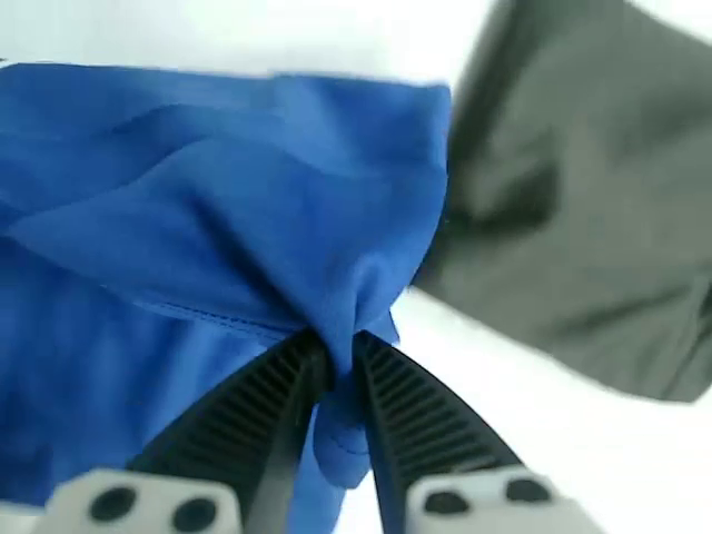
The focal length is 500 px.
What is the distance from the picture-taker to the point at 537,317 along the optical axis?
0.216 metres

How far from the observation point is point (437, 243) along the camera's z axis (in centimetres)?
20.3

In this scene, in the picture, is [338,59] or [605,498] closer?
[338,59]

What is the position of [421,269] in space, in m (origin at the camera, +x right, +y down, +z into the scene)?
(0.022, 0.001, 0.203)

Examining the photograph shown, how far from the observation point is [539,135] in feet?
0.666

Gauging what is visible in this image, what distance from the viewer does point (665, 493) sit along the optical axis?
0.864 feet

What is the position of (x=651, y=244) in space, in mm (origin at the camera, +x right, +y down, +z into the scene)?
(120, -10, 214)

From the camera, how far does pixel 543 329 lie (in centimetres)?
21.9

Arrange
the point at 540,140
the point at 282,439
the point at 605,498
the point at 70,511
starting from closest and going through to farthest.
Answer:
the point at 70,511, the point at 282,439, the point at 540,140, the point at 605,498

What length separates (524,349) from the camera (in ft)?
0.793

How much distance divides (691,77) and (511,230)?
0.104 metres

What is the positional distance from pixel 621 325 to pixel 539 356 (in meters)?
0.040

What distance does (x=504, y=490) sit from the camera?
0.248 feet

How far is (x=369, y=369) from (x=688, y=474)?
23.7 centimetres

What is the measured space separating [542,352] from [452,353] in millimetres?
41

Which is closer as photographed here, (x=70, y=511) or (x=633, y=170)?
(x=70, y=511)

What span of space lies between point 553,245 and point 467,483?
0.476 ft

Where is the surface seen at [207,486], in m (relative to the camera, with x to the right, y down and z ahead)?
(-0.024, 0.033, 0.075)

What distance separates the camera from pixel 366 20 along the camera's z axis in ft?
0.685

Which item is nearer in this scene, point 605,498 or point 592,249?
point 592,249

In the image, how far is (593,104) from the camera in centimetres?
20.8

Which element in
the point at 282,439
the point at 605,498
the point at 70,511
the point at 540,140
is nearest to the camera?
the point at 70,511

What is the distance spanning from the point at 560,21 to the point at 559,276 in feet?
0.336
